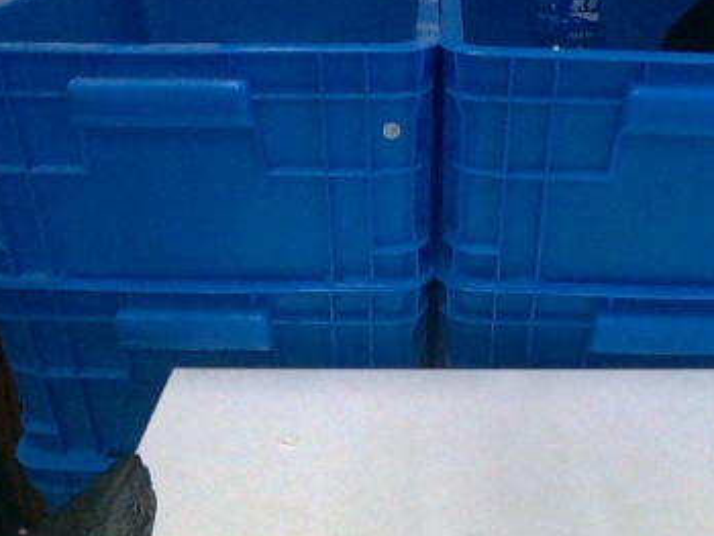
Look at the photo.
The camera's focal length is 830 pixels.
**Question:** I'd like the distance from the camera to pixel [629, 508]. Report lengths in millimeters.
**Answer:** 431mm

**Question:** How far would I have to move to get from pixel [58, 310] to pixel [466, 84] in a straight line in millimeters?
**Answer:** 308mm

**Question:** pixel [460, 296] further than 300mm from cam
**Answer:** yes

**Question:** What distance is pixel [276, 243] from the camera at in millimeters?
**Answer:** 533mm

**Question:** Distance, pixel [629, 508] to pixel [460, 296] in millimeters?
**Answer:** 182mm

